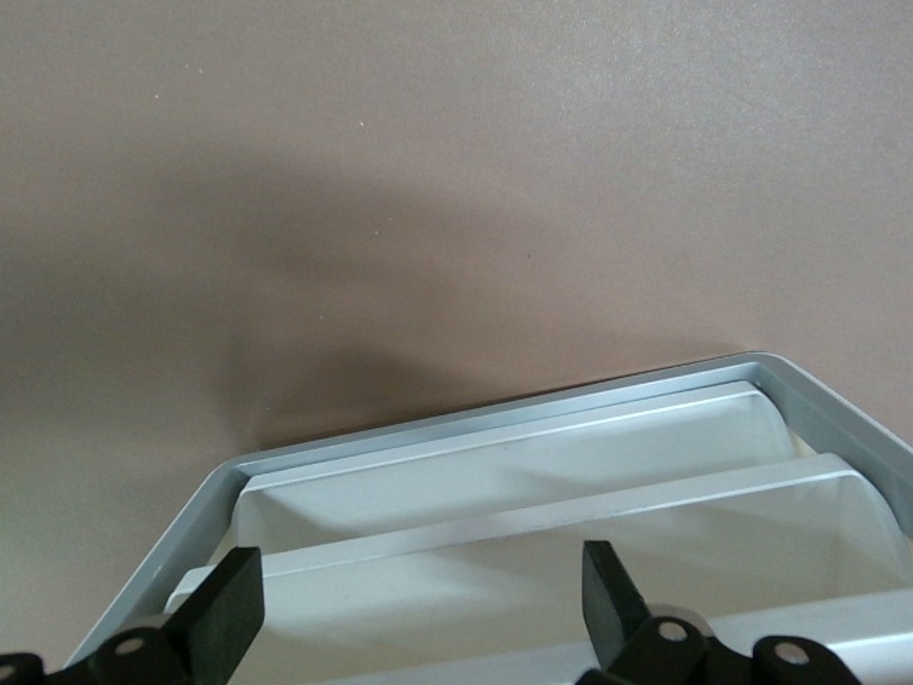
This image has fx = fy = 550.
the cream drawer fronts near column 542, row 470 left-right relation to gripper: Right
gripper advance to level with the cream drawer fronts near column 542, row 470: 87 millimetres
